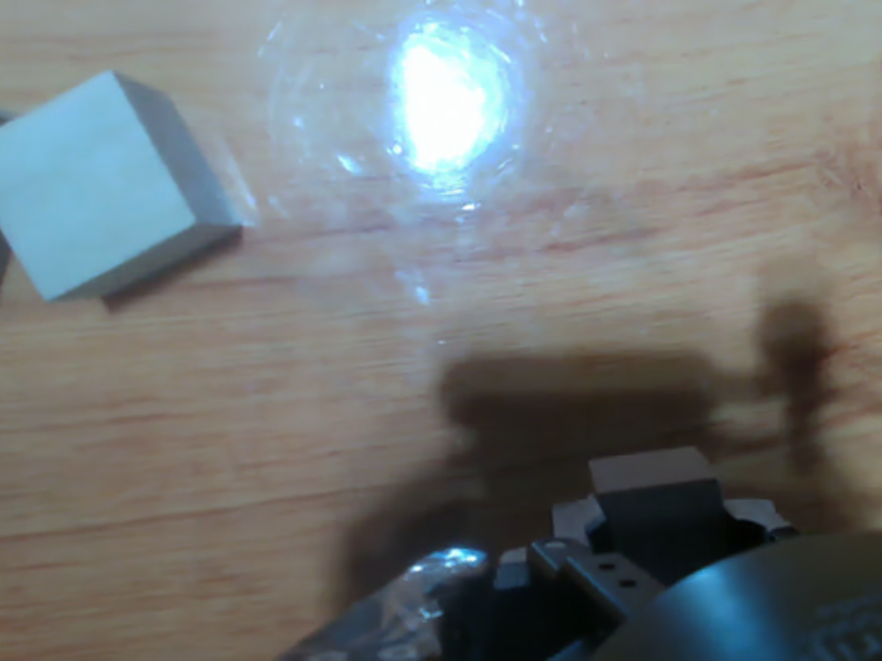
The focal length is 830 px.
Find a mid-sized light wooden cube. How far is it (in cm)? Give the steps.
Location: (96, 184)
Opposite edges: (7, 238), (194, 139)
Size in the image = √((194 - 7)² + (238 - 139)²) = 212 px
True size ≈ 6.4 cm
Distance = focal length × true size / size in the image = 830 × 6.4 / 212 = 25.1 cm
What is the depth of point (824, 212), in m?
0.30
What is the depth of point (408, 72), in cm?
28.5
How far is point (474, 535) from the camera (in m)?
0.31
